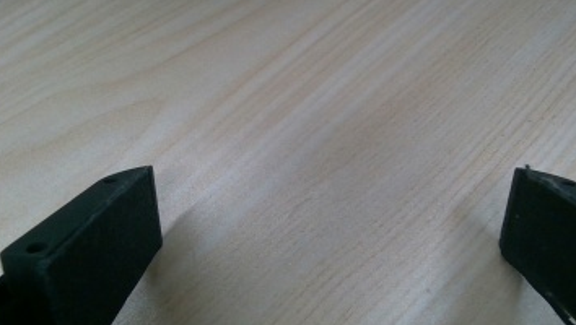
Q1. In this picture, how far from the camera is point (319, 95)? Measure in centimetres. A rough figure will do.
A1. 12 centimetres

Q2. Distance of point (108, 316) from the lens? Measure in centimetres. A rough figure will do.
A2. 7 centimetres

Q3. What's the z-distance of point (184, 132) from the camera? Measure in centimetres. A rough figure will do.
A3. 11 centimetres

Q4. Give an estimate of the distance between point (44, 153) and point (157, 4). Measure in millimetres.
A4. 71 millimetres

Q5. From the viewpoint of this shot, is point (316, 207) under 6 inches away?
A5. Yes

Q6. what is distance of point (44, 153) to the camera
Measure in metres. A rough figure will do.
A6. 0.11 metres

